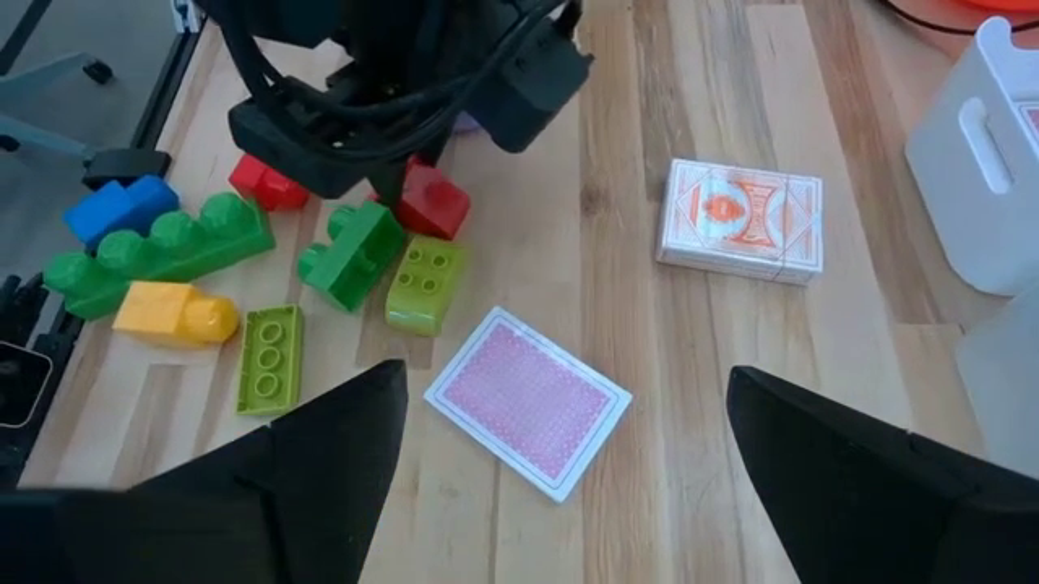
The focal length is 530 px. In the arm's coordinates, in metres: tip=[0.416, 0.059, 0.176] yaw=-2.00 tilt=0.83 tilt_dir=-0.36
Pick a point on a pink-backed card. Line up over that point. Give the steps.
Pink-backed card: pixel (528, 398)
Going straight down, the gripper lands at: (567, 486)
Error right in the picture ≈ -0.019 m
Error up in the picture ≈ 0.044 m
Picture right, in the arm's axes = (cos(yaw), sin(yaw)) = (cos(-2.00), sin(-2.00)) = (-0.416, -0.909)
Picture up, in the arm's axes = (-sin(yaw), cos(yaw)) = (0.909, -0.416)
Move = error right · picture right + error up · picture up = -0.019 · (-0.416, -0.909) + 0.044 · (0.909, -0.416) = (0.048, -0.001) m
Goal = tip + move = (0.416, 0.059) + (0.048, -0.001) = (0.464, 0.058) m
Length of the move = √(0.048² + (-0.001)²) = 0.048 m
Lined up already (within 0.02 m)? 0.048 ≥ 0.02, so no
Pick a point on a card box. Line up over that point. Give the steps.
Card box: pixel (742, 219)
Going straight down, the gripper lands at: (567, 486)
Error right in the picture ≈ 0.109 m
Error up in the picture ≈ 0.148 m
Picture right, in the arm's axes = (cos(yaw), sin(yaw)) = (cos(-2.00), sin(-2.00)) = (-0.416, -0.909)
Picture up, in the arm's axes = (-sin(yaw), cos(yaw)) = (0.909, -0.416)
Move = error right · picture right + error up · picture up = 0.109 · (-0.416, -0.909) + 0.148 · (0.909, -0.416) = (0.089, -0.161) m
Goal = tip + move = (0.416, 0.059) + (0.089, -0.161) = (0.505, -0.102) m
Length of the move = √(0.089² + (-0.161)²) = 0.184 m
Lined up already (within 0.02 m)? 0.184 ≥ 0.02, so no
